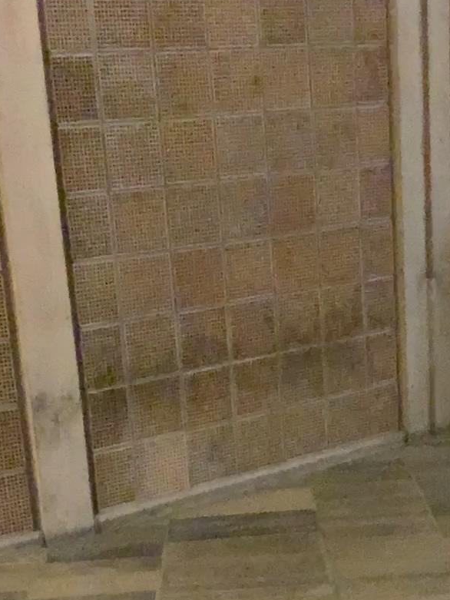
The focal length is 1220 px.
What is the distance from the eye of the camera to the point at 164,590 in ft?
13.6

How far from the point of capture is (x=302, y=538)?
453cm

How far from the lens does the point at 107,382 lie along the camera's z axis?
485 centimetres

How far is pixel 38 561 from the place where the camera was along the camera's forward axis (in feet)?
14.9

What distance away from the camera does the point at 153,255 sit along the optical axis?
16.1 feet

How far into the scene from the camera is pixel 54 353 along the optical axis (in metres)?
4.65

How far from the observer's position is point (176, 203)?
4960 millimetres
